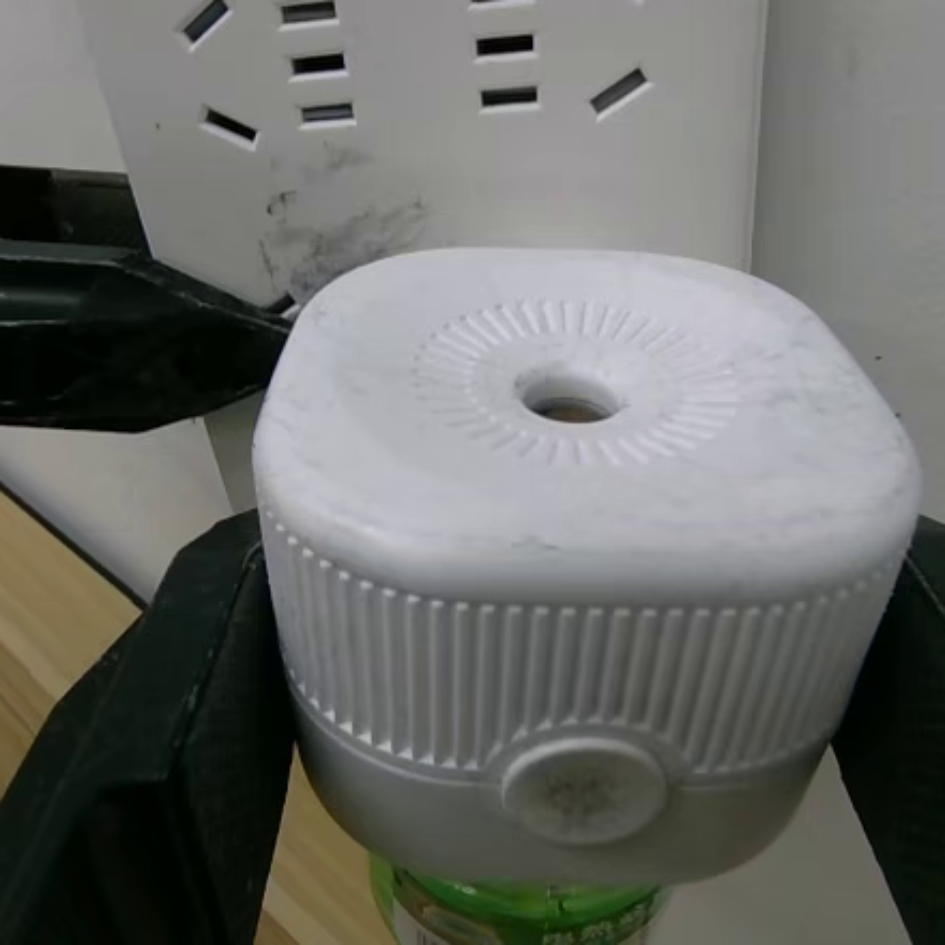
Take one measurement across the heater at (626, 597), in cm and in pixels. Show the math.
Physical size ≈ 5.0 cm
Opposite edges: (271, 597), (888, 597)
Size in pixels = 888 - 271 = 617 px
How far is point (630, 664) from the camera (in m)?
0.063
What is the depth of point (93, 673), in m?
0.064
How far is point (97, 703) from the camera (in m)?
0.061
